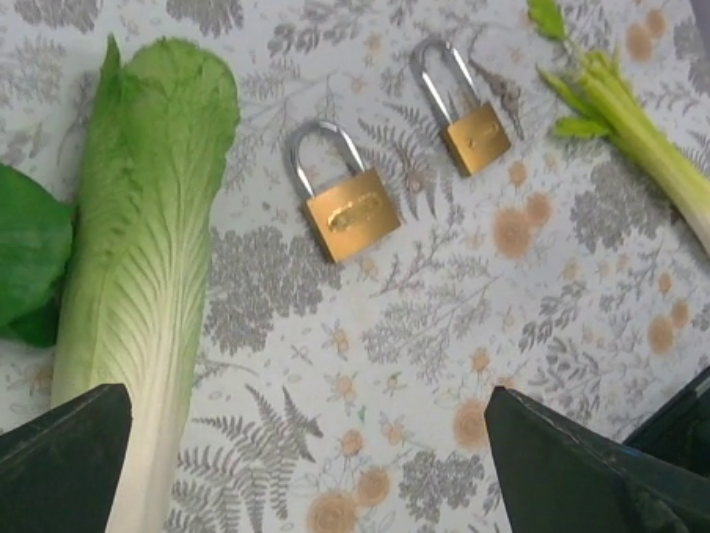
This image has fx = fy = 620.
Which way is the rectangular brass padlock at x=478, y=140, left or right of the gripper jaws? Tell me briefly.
right
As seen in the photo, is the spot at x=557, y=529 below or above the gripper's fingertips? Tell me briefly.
The spot at x=557, y=529 appears below the gripper's fingertips in the photo.
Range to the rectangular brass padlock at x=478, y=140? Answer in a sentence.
It's roughly 51.3 cm from the lens.
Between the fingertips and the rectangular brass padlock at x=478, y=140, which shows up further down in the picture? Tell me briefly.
The fingertips are further down in the picture.
